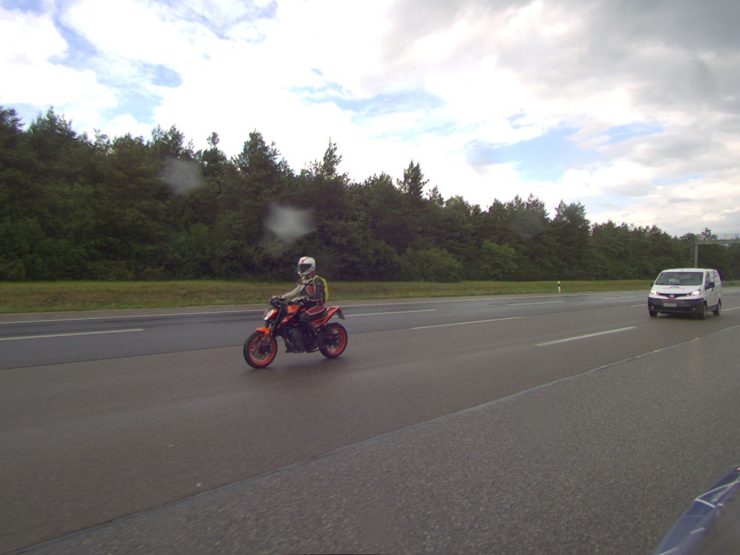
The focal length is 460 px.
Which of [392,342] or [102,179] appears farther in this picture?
[102,179]

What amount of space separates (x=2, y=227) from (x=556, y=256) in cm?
6138

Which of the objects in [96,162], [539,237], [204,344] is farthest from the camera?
[539,237]

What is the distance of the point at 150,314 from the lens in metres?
15.3

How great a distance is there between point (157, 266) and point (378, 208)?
2598 cm

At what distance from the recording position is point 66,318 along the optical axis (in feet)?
44.4

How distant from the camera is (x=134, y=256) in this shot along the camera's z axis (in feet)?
90.4

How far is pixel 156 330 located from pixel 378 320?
6.55m

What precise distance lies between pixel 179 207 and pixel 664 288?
30.0 meters

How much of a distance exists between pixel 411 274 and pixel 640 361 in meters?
34.5

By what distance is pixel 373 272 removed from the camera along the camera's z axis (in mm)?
39783

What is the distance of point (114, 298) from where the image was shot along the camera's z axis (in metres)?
21.4

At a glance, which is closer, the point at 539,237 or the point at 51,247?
the point at 51,247

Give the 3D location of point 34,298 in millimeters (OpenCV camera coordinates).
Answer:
(-14619, 880, 19179)

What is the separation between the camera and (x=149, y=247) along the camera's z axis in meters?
26.6

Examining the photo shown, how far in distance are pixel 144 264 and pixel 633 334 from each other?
1027 inches

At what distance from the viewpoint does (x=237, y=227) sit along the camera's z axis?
29394 millimetres

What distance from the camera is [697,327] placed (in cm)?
1371

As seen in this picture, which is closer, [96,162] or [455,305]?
[455,305]

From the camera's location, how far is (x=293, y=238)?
111 feet

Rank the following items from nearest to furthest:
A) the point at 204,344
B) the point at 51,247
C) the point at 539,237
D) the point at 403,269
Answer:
the point at 204,344
the point at 51,247
the point at 403,269
the point at 539,237

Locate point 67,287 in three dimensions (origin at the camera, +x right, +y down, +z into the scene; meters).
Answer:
(-14.22, 0.48, 20.77)

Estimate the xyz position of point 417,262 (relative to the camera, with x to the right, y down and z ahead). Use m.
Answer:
(4.41, -1.32, 43.70)
